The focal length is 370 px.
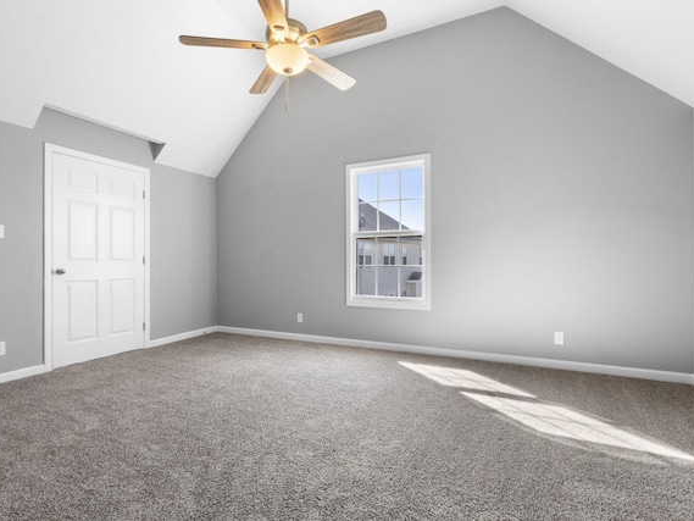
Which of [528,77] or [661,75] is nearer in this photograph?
[661,75]

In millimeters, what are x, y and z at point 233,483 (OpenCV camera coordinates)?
(-528, 1035, 1704)

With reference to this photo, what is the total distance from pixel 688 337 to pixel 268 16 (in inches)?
161

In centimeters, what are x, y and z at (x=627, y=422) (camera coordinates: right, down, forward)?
(180, 104, 243)

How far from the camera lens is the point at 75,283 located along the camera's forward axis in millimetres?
3724

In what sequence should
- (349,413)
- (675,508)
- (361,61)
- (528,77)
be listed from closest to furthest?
(675,508)
(349,413)
(528,77)
(361,61)

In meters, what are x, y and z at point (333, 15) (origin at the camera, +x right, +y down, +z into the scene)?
(-0.14, -2.50, 3.77)

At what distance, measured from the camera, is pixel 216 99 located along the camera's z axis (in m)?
4.43

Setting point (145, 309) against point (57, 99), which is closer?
point (57, 99)

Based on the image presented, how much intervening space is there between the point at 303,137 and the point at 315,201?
2.85 ft

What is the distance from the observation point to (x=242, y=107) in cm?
476

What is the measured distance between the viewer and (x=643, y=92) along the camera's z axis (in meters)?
3.28

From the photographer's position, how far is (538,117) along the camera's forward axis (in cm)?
362

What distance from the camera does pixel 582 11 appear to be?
3.01m

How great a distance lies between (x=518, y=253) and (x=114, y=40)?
13.9 feet

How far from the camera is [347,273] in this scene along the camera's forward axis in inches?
178

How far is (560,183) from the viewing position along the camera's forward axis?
3547 millimetres

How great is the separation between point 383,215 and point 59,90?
3.42 metres

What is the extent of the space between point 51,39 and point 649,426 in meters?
5.16

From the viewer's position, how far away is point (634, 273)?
3.32 m

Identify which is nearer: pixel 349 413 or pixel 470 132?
pixel 349 413

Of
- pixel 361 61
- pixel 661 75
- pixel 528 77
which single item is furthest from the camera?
pixel 361 61

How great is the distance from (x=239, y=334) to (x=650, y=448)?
14.4 feet
